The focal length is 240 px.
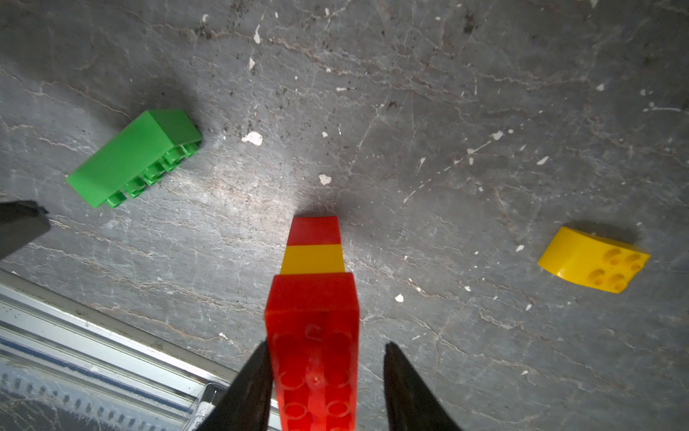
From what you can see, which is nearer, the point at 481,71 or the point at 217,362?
the point at 481,71

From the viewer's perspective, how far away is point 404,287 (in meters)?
0.196

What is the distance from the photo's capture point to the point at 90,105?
145 millimetres

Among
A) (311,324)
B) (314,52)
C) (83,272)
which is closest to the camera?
(311,324)

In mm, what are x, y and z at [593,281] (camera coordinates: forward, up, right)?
(169, -42, 184)

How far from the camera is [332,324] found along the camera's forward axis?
79 millimetres

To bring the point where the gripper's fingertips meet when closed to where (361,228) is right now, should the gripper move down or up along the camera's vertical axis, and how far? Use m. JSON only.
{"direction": "up", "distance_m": 0.043}

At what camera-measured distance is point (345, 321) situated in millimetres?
79

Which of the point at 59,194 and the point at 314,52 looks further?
the point at 59,194

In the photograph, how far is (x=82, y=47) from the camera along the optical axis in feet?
0.438

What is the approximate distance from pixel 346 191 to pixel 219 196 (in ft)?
0.286

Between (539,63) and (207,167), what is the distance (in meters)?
0.209

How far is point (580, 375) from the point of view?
0.239m

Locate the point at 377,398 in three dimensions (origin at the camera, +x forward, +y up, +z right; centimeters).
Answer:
(24.9, -17.5, 4.7)

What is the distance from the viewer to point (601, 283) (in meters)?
0.170

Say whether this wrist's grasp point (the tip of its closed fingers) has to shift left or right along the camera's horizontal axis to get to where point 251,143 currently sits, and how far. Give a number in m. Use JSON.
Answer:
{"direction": "left", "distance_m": 0.052}

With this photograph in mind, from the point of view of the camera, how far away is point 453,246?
7.19 inches

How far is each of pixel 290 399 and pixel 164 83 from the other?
166 millimetres

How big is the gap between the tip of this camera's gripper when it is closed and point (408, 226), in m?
0.107

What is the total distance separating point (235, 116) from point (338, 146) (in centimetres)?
6.5

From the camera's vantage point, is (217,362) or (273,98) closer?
(273,98)

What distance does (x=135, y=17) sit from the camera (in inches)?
5.07

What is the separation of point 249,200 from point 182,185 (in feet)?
0.146

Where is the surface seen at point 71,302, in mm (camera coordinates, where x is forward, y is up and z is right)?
(201, -67, -218)

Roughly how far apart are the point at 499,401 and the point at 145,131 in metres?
0.372

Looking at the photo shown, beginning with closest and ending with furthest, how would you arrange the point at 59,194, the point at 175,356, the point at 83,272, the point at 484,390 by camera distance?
the point at 59,194, the point at 83,272, the point at 175,356, the point at 484,390

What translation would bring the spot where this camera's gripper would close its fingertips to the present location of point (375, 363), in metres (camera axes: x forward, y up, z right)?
(0.134, -0.079, 0.041)
